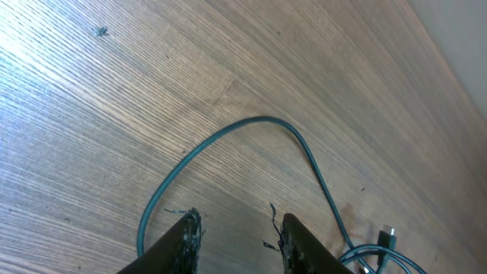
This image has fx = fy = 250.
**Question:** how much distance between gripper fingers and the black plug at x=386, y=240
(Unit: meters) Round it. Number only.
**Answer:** 0.33

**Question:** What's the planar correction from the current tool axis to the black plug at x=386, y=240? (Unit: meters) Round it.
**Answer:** right by 0.20, down by 0.20

